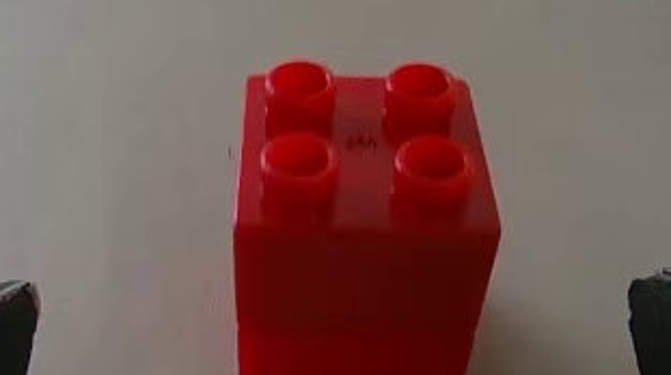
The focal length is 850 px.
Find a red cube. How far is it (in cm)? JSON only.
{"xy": [363, 240], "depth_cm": 10.5}
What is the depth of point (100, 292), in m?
0.143
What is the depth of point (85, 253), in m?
0.150
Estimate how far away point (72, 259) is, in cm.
14.9
